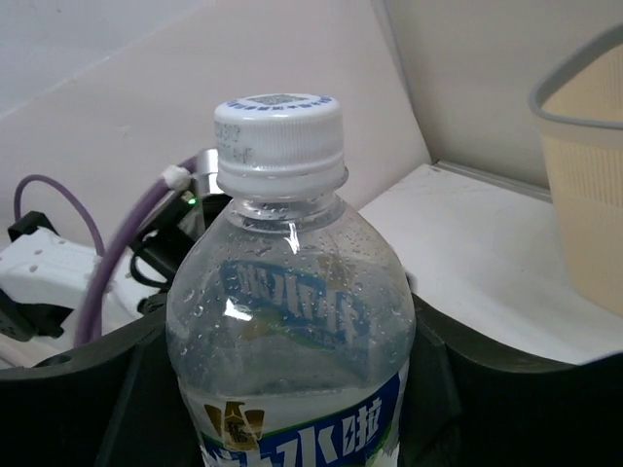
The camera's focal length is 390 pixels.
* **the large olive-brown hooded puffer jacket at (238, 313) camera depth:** not in frame
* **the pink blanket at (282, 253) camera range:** not found
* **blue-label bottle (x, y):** (292, 321)
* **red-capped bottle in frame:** false
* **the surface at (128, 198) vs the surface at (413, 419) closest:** the surface at (413, 419)
